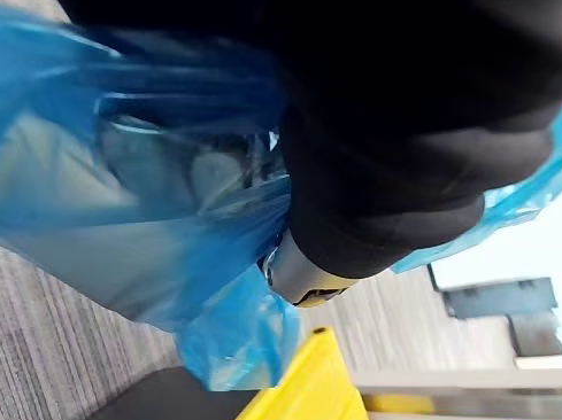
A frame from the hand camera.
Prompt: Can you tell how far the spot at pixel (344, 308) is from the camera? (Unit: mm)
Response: Estimated at 1259 mm.

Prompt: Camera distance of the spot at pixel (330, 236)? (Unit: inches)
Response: Roughly 3.3 in.

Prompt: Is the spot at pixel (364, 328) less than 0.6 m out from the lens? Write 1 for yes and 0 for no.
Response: 0

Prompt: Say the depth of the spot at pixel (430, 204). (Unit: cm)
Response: Around 6.8 cm.

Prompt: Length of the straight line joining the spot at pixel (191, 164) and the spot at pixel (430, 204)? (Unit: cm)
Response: They're about 8.3 cm apart.

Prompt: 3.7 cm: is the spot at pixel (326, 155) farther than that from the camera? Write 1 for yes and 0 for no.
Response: 1

